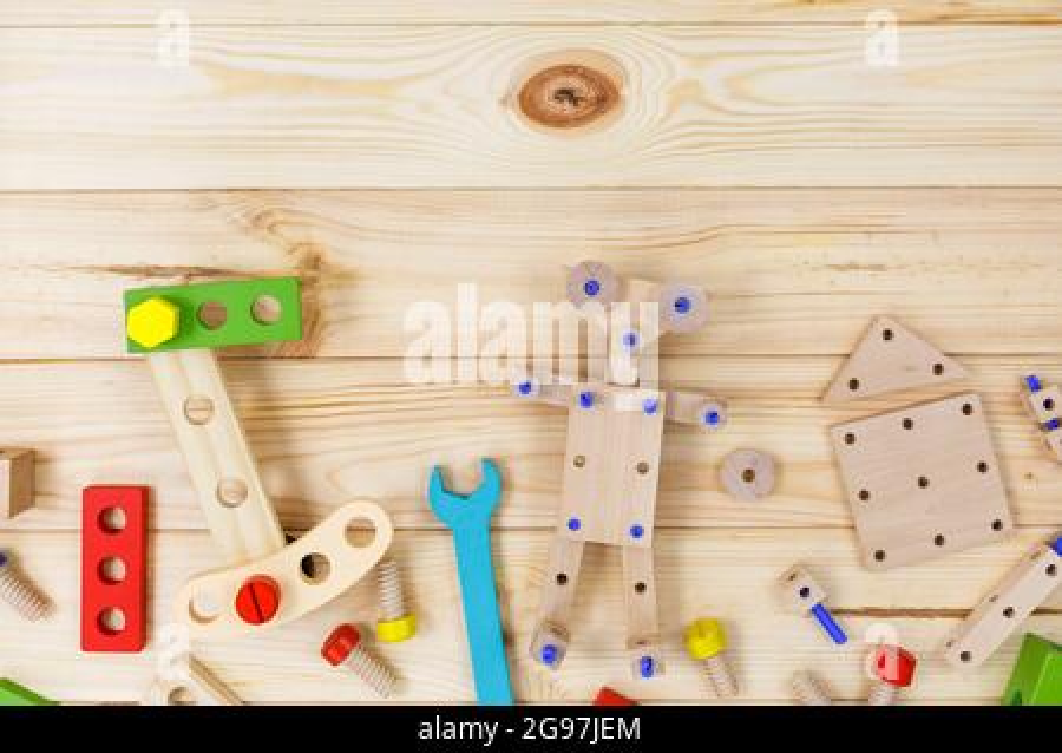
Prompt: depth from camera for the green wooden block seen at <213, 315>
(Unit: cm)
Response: I'd say 76.5cm.

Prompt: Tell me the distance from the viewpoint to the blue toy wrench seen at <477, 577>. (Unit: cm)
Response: Depth: 77.3cm.

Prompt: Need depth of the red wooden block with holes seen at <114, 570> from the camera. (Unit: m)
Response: The red wooden block with holes seen at <114, 570> sits about 0.789m away.

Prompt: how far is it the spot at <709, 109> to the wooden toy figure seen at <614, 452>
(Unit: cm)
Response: Roughly 19.1cm in a straight line.

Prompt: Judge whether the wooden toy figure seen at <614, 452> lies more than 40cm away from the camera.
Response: yes

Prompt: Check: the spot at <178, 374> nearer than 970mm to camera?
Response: yes

